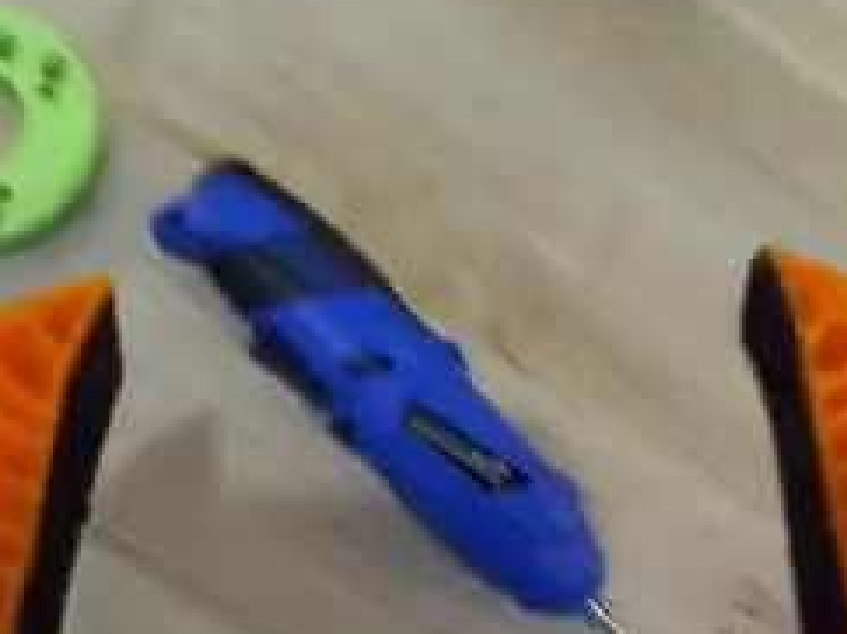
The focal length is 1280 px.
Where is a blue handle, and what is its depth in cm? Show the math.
Pixel: (344, 345)
Endpoints: (193, 187), (596, 591)
Apparent span = √((596 - 193)² + (591 - 187)²) = 571 px
Actual span ≈ 20.1 cm
Distance from the camera = focal length × actual span / apparent span = 1280 × 20.1 / 571 = 45.1 cm
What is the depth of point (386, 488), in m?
0.483
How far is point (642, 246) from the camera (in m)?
0.529
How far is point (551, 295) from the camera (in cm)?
51.5
